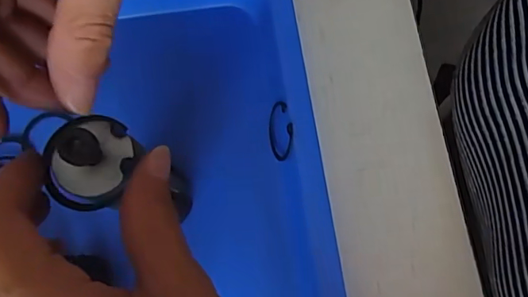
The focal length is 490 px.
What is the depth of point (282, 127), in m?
0.293
